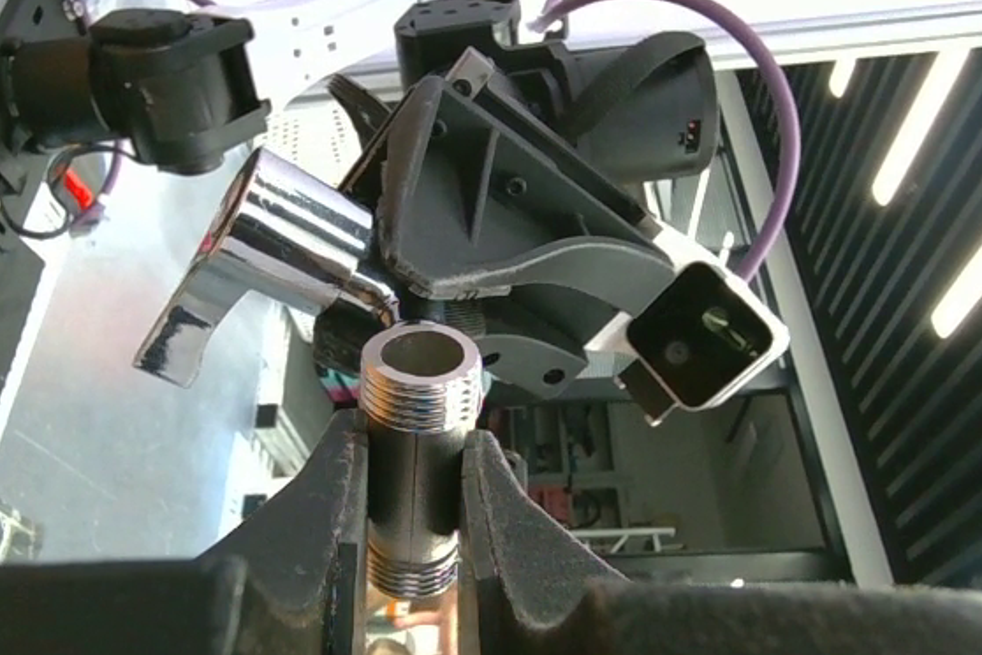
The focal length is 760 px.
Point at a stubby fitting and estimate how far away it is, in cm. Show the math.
Location: (421, 356)
Opposite edges: (421, 323), (421, 597)
Size in the image = 597 - 323 = 274 px
Real size ≈ 4.7 cm
Depth = focal length × real size / size in the image = 760 × 4.7 / 274 = 13.0 cm
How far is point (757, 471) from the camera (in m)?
4.149
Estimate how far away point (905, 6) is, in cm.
74.8
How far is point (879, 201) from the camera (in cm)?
363.4
